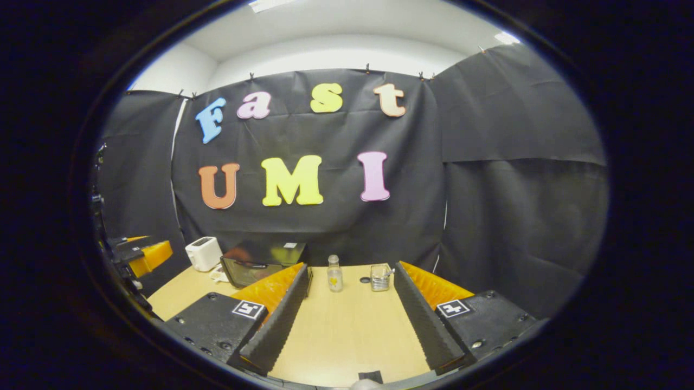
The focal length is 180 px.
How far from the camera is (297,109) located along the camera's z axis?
93.8 cm

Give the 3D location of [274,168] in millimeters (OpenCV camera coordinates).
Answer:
(-423, -204, 931)

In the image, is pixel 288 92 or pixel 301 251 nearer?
pixel 301 251

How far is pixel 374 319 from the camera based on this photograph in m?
0.461

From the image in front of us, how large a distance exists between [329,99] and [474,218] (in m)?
1.182

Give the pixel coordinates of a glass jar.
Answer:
(380, 278)

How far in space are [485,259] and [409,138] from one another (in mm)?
906

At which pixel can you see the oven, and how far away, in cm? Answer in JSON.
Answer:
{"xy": [261, 265], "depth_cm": 54.7}

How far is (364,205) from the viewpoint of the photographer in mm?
989

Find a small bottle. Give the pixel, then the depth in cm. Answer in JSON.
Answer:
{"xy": [334, 274], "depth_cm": 63.0}

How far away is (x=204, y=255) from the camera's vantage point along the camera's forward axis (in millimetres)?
654

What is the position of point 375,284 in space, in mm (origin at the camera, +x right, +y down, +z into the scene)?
(115, 404, 639)

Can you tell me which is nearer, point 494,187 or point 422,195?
point 494,187

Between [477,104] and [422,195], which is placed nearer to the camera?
[477,104]

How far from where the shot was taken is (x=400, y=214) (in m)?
1.004

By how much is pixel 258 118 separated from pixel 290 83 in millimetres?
385

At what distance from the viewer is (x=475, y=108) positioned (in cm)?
61.5

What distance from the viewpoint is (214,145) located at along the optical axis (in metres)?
0.838

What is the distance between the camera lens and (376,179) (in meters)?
0.989

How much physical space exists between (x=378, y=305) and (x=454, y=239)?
25.64 inches
